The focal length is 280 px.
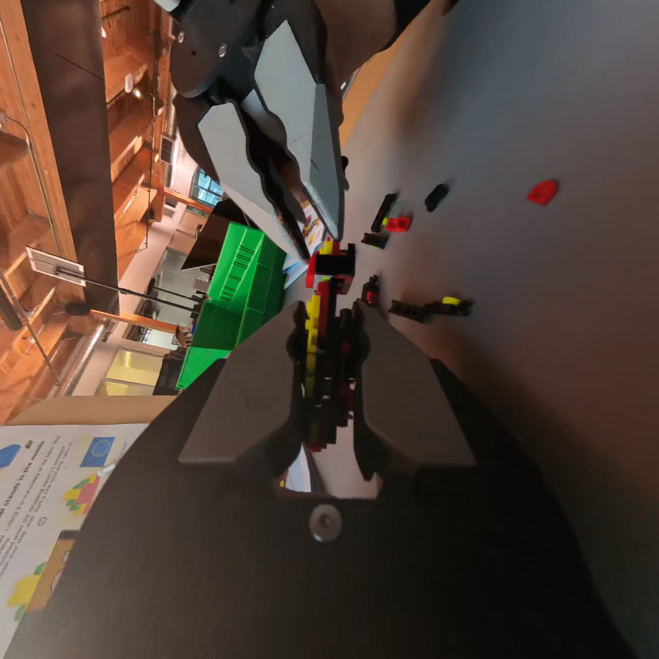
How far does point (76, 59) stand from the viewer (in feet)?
9.329

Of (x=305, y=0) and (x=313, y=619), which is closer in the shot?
(x=313, y=619)

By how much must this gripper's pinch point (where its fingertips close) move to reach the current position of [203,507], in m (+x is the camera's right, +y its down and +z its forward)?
(-0.025, 0.050, -0.097)

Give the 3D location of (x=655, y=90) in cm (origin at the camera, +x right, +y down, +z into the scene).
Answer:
(9.9, -7.3, 8.4)

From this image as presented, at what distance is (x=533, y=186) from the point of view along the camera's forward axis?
11.0cm

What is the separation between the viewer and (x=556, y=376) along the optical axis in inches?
3.35

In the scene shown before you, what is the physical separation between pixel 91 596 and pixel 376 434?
5.8 centimetres

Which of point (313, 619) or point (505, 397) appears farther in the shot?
point (505, 397)

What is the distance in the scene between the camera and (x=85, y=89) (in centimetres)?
303.8

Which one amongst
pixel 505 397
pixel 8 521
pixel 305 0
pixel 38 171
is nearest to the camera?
pixel 505 397

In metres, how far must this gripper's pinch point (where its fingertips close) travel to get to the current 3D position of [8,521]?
0.380

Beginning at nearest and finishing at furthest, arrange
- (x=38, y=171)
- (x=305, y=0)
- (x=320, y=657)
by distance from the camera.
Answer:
(x=320, y=657), (x=305, y=0), (x=38, y=171)

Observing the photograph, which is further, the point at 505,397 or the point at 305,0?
the point at 305,0

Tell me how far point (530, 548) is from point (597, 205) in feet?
0.333

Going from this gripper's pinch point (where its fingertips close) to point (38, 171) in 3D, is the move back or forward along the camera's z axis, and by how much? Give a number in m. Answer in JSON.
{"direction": "forward", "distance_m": 3.502}

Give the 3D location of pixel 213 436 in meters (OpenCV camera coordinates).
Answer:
(-0.029, 0.027, 0.069)

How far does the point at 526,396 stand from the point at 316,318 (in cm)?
7.6

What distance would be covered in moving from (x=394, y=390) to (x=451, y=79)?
0.221m

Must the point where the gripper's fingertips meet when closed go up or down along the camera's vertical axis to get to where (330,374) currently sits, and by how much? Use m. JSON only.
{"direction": "down", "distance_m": 0.032}

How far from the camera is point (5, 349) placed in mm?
4181

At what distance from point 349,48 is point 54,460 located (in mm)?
465

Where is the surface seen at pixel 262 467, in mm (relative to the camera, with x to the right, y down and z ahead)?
(-16, 34, 67)

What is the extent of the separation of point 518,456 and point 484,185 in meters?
0.124

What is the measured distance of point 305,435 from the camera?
0.101 metres

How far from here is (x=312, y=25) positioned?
118 millimetres

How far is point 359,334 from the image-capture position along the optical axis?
0.352ft

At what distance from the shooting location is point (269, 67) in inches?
5.06
